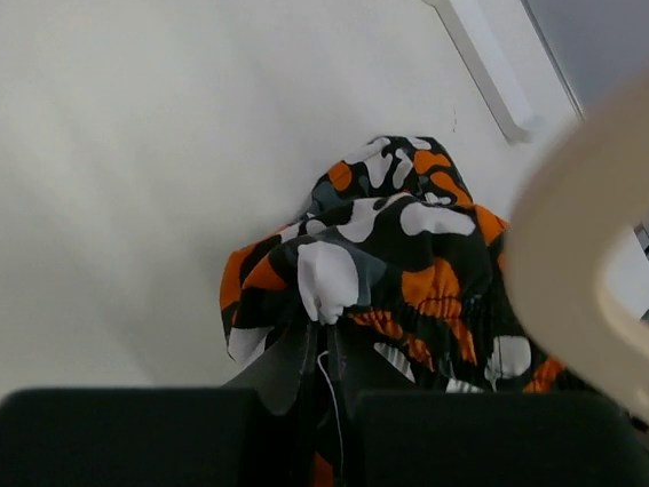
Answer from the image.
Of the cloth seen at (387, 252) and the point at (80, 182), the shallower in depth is the cloth seen at (387, 252).
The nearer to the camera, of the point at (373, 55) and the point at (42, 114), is the point at (42, 114).
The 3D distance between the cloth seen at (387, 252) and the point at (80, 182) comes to 0.24 m.
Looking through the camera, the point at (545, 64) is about 0.49 m away.
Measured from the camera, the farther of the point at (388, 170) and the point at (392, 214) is the point at (388, 170).
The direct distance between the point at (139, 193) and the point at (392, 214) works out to 0.22 m.
